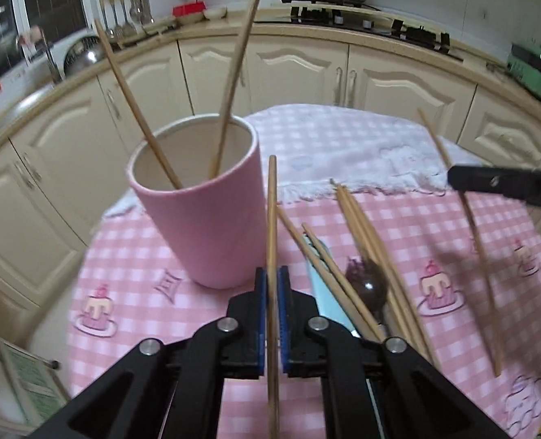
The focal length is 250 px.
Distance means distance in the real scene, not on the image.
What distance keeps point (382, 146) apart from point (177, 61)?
3.672ft

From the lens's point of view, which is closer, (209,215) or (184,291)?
(209,215)

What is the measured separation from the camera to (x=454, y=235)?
8.30 inches

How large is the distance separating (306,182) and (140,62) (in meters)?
1.039

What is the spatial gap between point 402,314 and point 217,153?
0.184 meters

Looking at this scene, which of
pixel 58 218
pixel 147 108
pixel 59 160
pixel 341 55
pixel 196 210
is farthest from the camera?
pixel 147 108

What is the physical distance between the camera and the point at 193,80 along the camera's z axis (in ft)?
3.452

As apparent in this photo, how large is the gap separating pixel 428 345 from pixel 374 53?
2.465ft

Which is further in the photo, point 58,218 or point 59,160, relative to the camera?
point 58,218

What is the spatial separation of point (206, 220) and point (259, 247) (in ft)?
0.200

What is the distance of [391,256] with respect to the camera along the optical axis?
0.204 metres

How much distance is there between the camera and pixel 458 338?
5.77 inches

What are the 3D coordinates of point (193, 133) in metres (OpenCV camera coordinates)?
(-0.055, -0.061, 0.165)

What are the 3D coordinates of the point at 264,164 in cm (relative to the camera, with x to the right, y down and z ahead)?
(-0.7, -6.5, 29.1)

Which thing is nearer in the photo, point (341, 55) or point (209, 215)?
point (209, 215)

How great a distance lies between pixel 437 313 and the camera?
165 millimetres

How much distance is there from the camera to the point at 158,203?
0.396ft

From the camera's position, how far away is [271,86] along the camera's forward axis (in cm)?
87.5

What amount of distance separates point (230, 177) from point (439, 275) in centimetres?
20.0

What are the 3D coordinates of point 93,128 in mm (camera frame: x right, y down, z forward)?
(-725, -365, 787)

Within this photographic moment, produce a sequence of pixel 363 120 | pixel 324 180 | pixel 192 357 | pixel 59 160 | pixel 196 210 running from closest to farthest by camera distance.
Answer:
1. pixel 192 357
2. pixel 196 210
3. pixel 324 180
4. pixel 363 120
5. pixel 59 160

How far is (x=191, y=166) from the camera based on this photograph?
0.176 meters

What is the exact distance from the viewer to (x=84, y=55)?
70.2 cm
